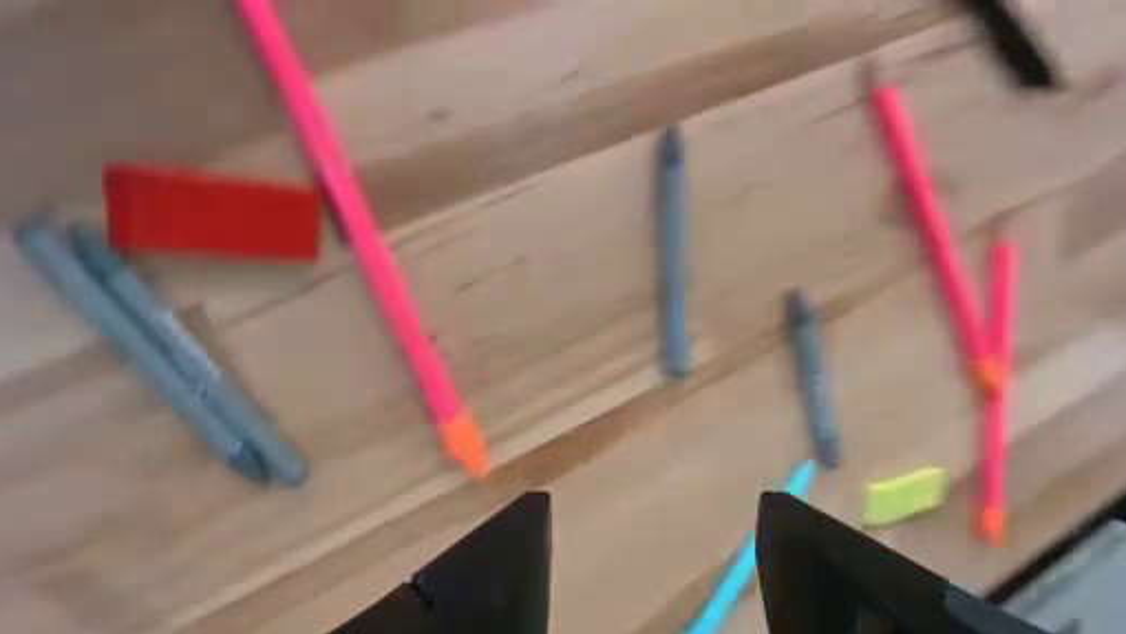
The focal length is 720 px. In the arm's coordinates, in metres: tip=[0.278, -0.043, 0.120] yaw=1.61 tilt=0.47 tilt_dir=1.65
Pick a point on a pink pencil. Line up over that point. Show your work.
Pink pencil: at (367, 244)
Where the gripper would land: (436, 338)
Gap right in the image: about -0.019 m
Gap up in the image: about 0.031 m
Image right, in the arm's axes = (cos(yaw), sin(yaw)) = (cos(1.61), sin(1.61)) = (-0.039, 0.999)
Image up, in the arm's axes = (-sin(yaw), cos(yaw)) = (-0.999, -0.039)
Move = gap right * image right + gap up * image up = -0.019 * (-0.039, 0.999) + 0.031 * (-0.999, -0.039) = (-0.030, -0.020) m
New position = tip + move = (0.278, -0.043) + (-0.030, -0.020) = (0.248, -0.063) m
Length of the move = sqrt((-0.030)^2 + (-0.020)^2) = 0.036 m
Lined up before the move (within 0.02 m)? 0.036 >= 0.02, so no
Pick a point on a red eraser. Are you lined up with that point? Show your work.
Red eraser: at (215, 215)
Where the gripper would land: (436, 338)
Gap right in the image: about -0.056 m
Gap up in the image: about 0.040 m
Image right, in the arm's axes = (cos(yaw), sin(yaw)) = (cos(1.61), sin(1.61)) = (-0.039, 0.999)
Image up, in the arm's axes = (-sin(yaw), cos(yaw)) = (-0.999, -0.039)
Move = gap right * image right + gap up * image up = -0.056 * (-0.039, 0.999) + 0.040 * (-0.999, -0.039) = (-0.038, -0.058) m
New position = tip + move = (0.278, -0.043) + (-0.038, -0.058) = (0.240, -0.101) m
Length of the move = sqrt((-0.038)^2 + (-0.058)^2) = 0.069 m
Lined up (within 0.02 m)? 0.069 >= 0.02, so no
